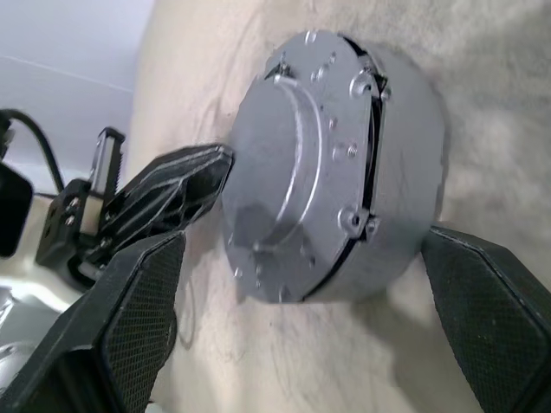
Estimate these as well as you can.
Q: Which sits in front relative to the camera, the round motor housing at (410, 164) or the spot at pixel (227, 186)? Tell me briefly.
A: The round motor housing at (410, 164) is closer to the camera.
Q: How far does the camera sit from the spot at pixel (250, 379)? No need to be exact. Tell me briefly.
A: Approximately 17 cm.
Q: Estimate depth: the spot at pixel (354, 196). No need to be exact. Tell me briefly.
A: 8 cm.
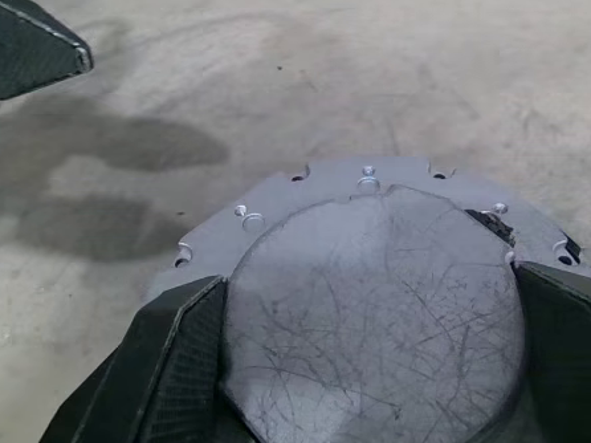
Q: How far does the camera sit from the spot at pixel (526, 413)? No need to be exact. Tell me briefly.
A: Approximately 8 cm.
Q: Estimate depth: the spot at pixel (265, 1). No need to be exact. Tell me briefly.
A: 25 cm.
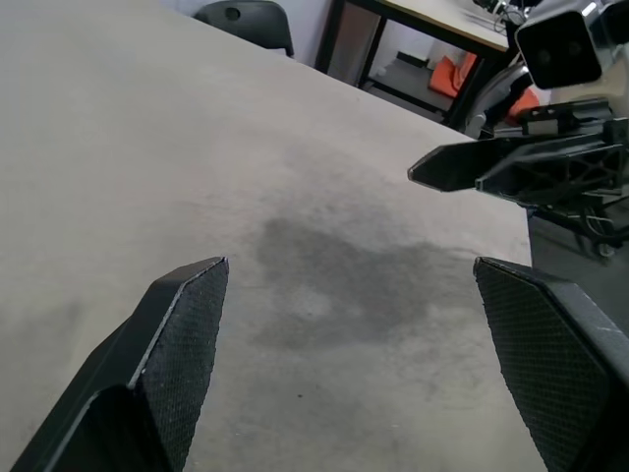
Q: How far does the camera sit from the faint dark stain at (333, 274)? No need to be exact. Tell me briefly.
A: Approximately 28 cm.
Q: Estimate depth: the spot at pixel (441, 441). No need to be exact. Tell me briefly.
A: 20 cm.
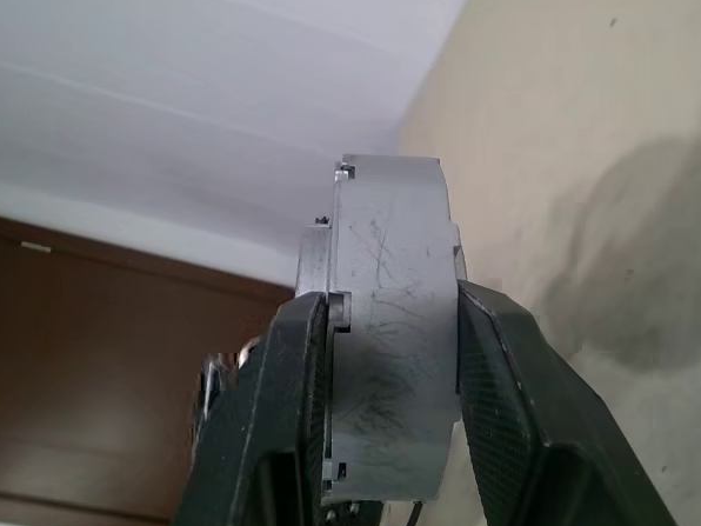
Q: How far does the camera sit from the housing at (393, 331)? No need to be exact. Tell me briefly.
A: Approximately 9 cm.
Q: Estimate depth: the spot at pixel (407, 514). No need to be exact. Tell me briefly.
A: 38 cm.
